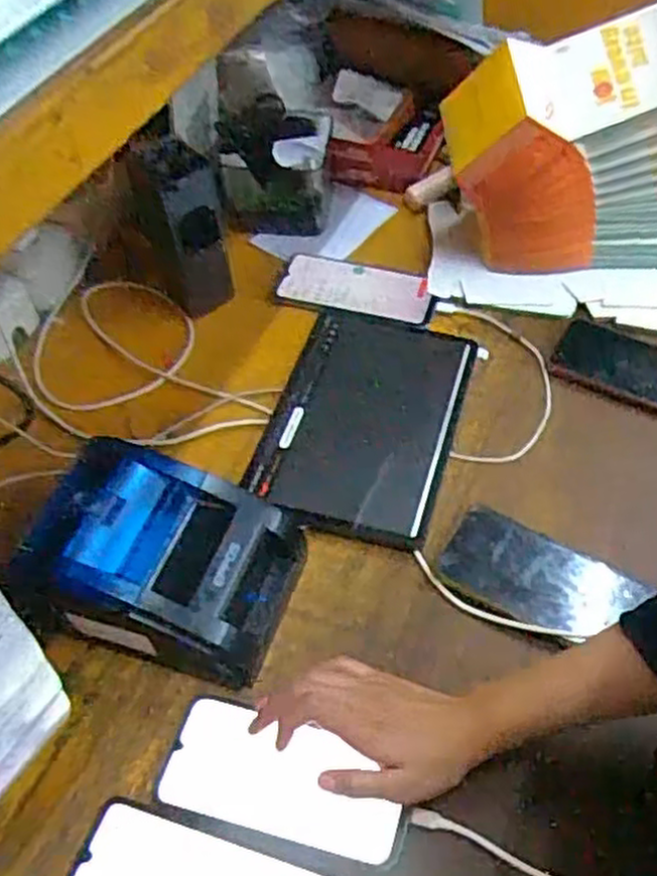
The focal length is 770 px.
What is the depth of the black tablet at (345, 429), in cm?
70.3
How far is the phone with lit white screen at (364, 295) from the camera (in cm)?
80.6
